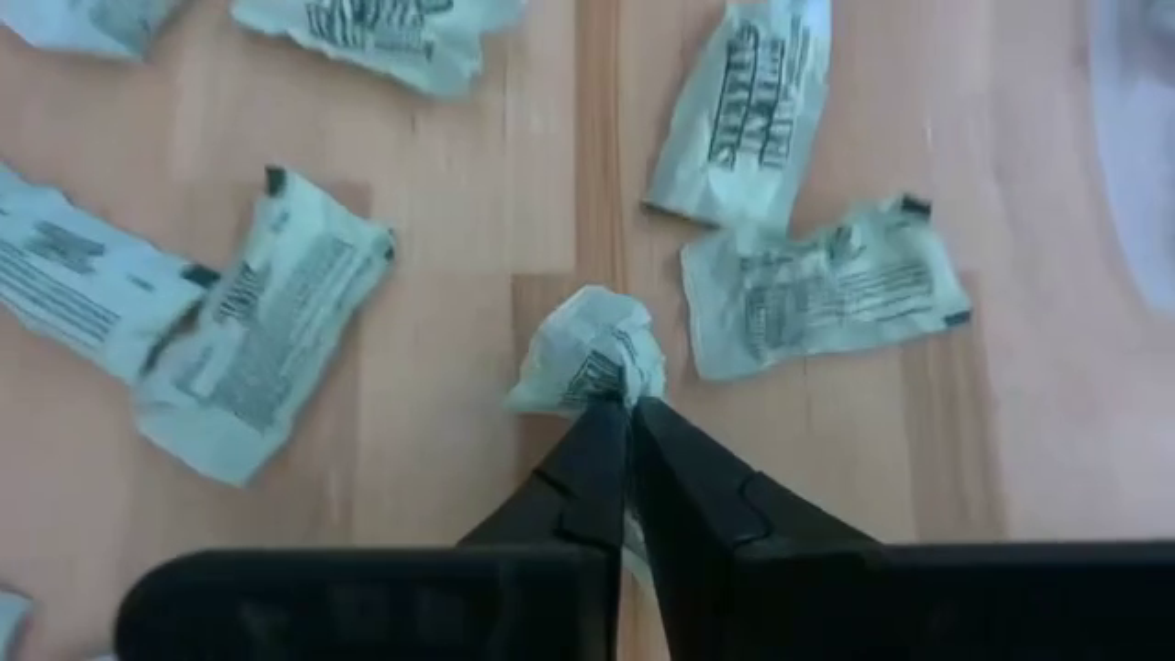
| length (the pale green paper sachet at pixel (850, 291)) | 5.6 cm |
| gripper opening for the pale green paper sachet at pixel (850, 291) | 2.4 cm |
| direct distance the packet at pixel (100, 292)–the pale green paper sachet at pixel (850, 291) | 15.0 cm |
